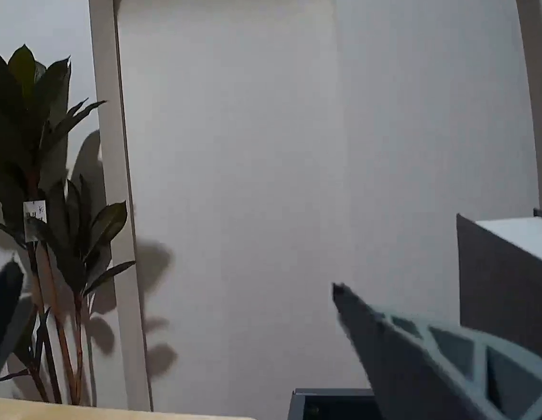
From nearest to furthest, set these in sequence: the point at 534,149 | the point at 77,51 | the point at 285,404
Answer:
the point at 534,149
the point at 77,51
the point at 285,404

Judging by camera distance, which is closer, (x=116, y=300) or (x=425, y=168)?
(x=425, y=168)

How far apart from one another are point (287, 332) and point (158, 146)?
801 mm

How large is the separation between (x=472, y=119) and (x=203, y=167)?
2.822 feet

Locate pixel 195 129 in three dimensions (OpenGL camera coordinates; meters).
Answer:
(-0.256, 0.283, -1.633)

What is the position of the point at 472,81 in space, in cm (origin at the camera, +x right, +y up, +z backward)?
(56.9, 35.1, -132.2)

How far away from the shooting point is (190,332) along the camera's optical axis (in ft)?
5.62

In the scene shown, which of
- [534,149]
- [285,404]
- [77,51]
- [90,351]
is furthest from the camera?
[285,404]

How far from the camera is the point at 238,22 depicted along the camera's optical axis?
1570 mm

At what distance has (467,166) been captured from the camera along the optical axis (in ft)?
4.42

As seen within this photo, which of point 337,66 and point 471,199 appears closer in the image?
point 471,199

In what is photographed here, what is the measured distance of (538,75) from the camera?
1.48m

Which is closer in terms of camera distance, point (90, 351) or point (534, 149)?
point (534, 149)

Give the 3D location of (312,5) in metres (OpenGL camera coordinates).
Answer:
(0.156, 0.679, -1.533)

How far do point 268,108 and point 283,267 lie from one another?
546 mm

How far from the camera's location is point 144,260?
5.617 feet

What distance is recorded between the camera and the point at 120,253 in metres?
1.59

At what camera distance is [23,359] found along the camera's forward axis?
1.35 m

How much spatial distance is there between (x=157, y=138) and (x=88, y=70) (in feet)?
1.15

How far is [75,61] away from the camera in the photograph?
1.46 metres

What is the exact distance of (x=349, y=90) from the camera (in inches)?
53.80

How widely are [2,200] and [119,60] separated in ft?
2.27

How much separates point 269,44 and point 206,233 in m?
0.70
